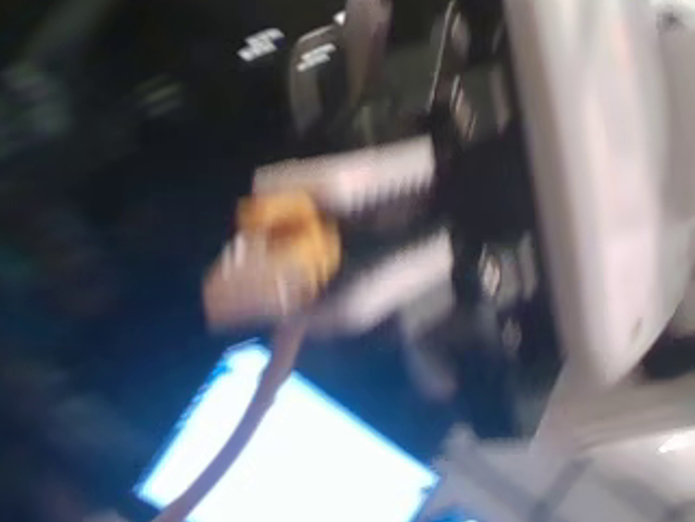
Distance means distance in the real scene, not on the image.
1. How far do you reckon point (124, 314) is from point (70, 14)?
Roughly 0.617 meters
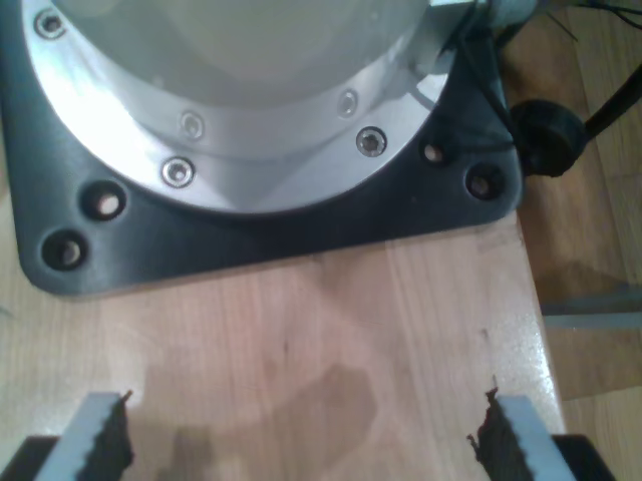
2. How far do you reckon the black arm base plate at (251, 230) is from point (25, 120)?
Roughly 0.071 meters
